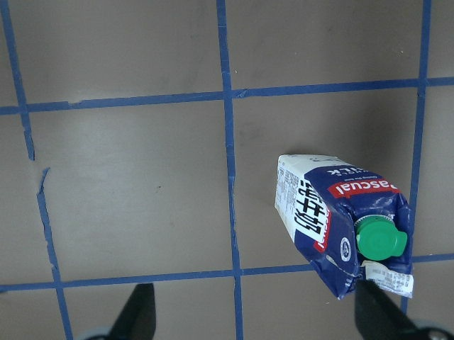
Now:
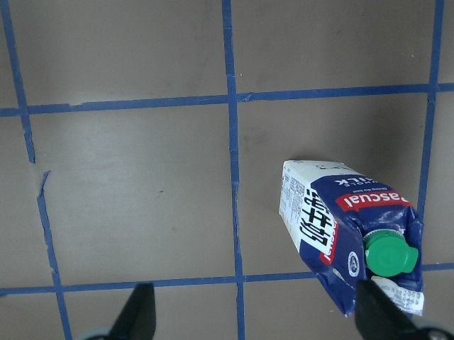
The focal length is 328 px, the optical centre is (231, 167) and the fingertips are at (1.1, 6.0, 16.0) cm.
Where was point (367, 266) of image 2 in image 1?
[358, 250]
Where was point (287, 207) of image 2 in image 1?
[282, 199]
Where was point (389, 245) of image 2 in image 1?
[379, 229]
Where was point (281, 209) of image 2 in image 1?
[277, 202]
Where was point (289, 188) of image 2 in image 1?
[284, 181]
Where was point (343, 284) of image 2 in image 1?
[336, 269]
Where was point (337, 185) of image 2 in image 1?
[329, 175]
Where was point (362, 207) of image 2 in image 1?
[353, 194]
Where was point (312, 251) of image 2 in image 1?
[306, 239]
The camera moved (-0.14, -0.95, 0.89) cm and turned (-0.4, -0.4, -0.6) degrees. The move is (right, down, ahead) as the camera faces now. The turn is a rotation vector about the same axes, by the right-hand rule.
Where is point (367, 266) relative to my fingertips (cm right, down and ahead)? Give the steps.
In image 1: (358, 250)
Lens distortion: small
Without the rotation = (358, 250) rotated by (0.4, 0.4, 0.6) degrees = (360, 249)
Disparity in y = 249 - 266 = -17 px
Pixels from centre = 249 - 167 = 82 px
Depth = (focal length × move down - pixels from centre × move ahead) / disparity = (328 × (-0.95) - 82 × 0.89) / (-17) = (-311.6 - 72.98) / (-17) = -384.58 / (-17) = 22.6 cm
Right of the camera = (x - centre x) × depth / focal length = (367 - 231) × 22.6 / 328 = 9.4 cm
Down from the camera = (y - centre y) × depth / focal length = (266 - 167) × 22.6 / 328 = 6.8 cm
Offset = (right, down, depth) - fingertips = (9.4, 6.8, 22.6) - (1.1, 6.0, 16.0) = (8.3, 0.8, 6.6) cm
Is that point where the fingertips would close? no
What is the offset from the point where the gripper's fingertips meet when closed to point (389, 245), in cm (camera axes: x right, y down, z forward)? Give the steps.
In image 1: (379, 229)
Lens distortion: small
Without the rotation = (379, 229) rotated by (0.4, 0.4, 0.6) degrees = (381, 228)
Disparity in y = 228 - 245 = -17 px
Pixels from centre = 228 - 167 = 61 px
Depth = (focal length × move down - pixels from centre × move ahead) / disparity = (328 × (-0.95) - 61 × 0.89) / (-17) = (-311.6 - 54.29) / (-17) = -365.89 / (-17) = 21.5 cm
Right of the camera = (x - centre x) × depth / focal length = (389 - 231) × 21.5 / 328 = 10.4 cm
Down from the camera = (y - centre y) × depth / focal length = (245 - 167) × 21.5 / 328 = 5.1 cm
Offset = (right, down, depth) - fingertips = (10.4, 5.1, 21.5) - (1.1, 6.0, 16.0) = (9.3, -0.9, 5.5) cm
Is that point where the fingertips would close? no
